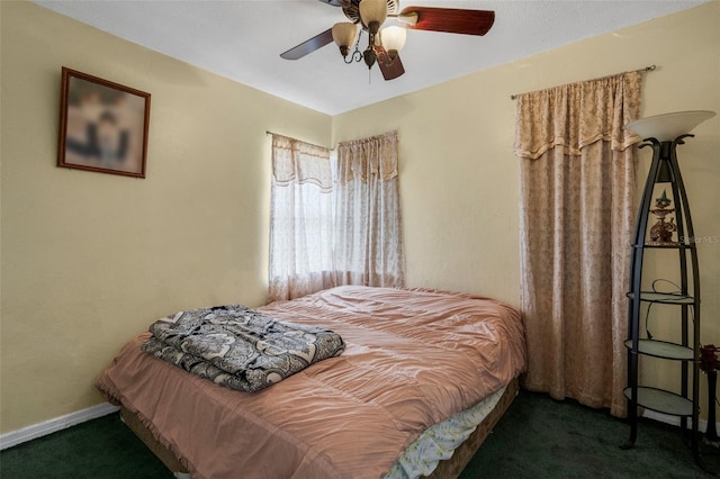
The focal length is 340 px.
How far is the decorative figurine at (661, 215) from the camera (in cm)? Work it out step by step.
Endpoints: (664, 189), (662, 243)
True size ≈ 31.1 cm
Size in the image = √((664 - 662)² + (243 - 189)²) = 54 px
Distance = focal length · true size / size in the image = 340 · 31.1 / 54 = 195.8 cm
